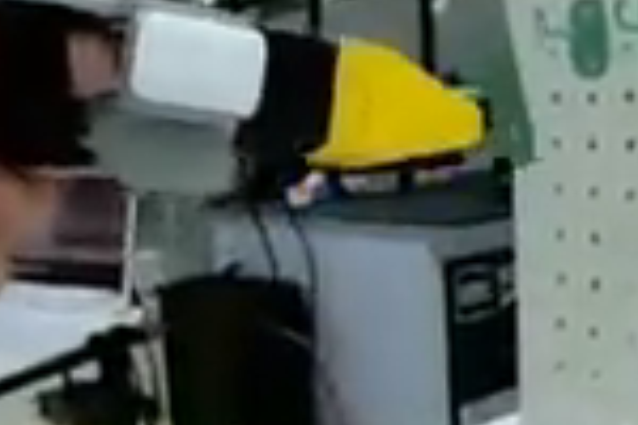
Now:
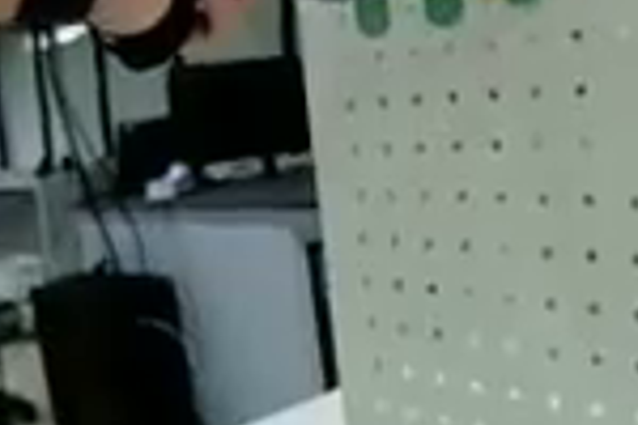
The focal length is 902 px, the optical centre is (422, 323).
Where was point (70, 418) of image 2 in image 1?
[186, 416]
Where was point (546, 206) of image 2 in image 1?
out of view
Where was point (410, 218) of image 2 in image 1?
[577, 260]
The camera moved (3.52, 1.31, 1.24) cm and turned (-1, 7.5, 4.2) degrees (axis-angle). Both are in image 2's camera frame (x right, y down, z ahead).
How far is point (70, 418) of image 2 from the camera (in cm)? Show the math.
In image 1: (186, 416)
Lens distortion: too large to triangulate
Depth by eye ~ 277.4 cm
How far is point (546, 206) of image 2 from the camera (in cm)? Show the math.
In image 1: out of view, so can't triangulate
Depth by eye ~ 43.0 cm
